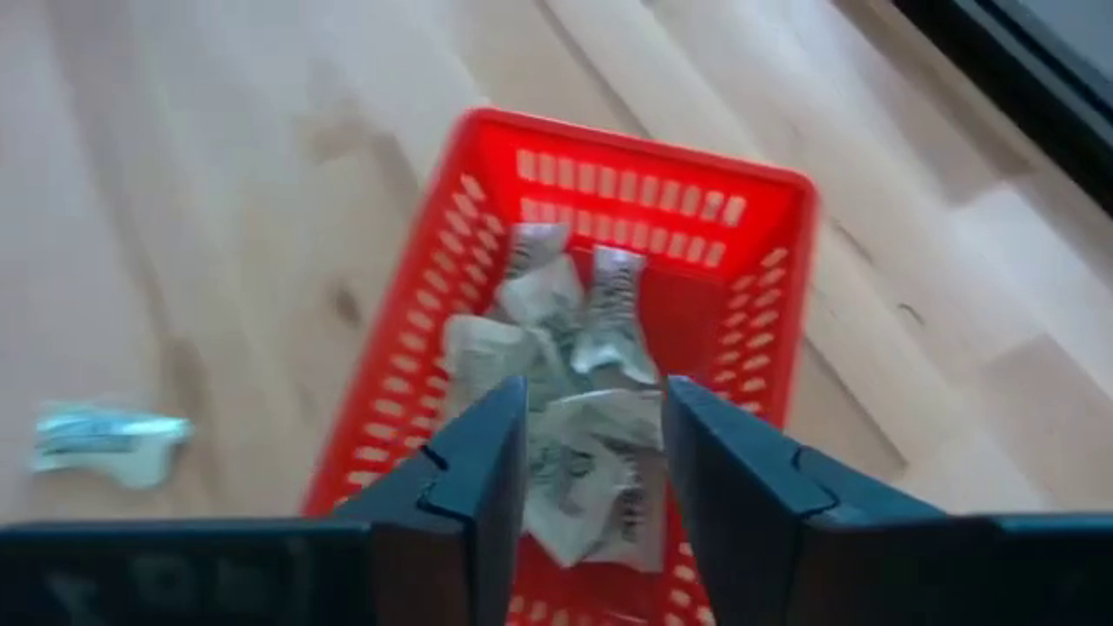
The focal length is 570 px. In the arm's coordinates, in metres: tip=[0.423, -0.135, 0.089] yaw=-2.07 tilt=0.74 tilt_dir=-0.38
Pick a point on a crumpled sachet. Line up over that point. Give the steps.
Crumpled sachet: at (588, 479)
Where the gripper would land: (612, 451)
Offset right in the picture: about -0.008 m
Offset up in the picture: about -0.009 m
Picture right, in the arm's axes = (cos(yaw), sin(yaw)) = (cos(-2.07), sin(-2.07)) = (-0.479, -0.878)
Picture up, in the arm's axes = (-sin(yaw), cos(yaw)) = (0.878, -0.479)
Move = offset right * picture right + offset up * picture up = -0.008 * (-0.479, -0.878) + (-0.009) * (0.878, -0.479) = (-0.004, 0.011) m
Goal = tip + move = (0.423, -0.135) + (-0.004, 0.011) = (0.419, -0.124) m
Distance to move = sqrt((-0.004)^2 + 0.011^2) = 0.012 m
Already lined up (within 0.02 m)? 0.012 < 0.02, so yes
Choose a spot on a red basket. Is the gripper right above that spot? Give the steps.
Red basket: at (762, 286)
Where the gripper would land: (612, 451)
Offset right in the picture: about 0.049 m
Offset up in the picture: about 0.050 m
Picture right, in the arm's axes = (cos(yaw), sin(yaw)) = (cos(-2.07), sin(-2.07)) = (-0.479, -0.878)
Picture up, in the arm's axes = (-sin(yaw), cos(yaw)) = (0.878, -0.479)
Move = offset right * picture right + offset up * picture up = 0.049 * (-0.479, -0.878) + 0.050 * (0.878, -0.479) = (0.020, -0.067) m
Goal = tip + move = (0.423, -0.135) + (0.020, -0.067) = (0.443, -0.202) m
Distance to move = sqrt(0.020^2 + (-0.067)^2) = 0.070 m
Lined up (within 0.02 m)? 0.070 >= 0.02, so no
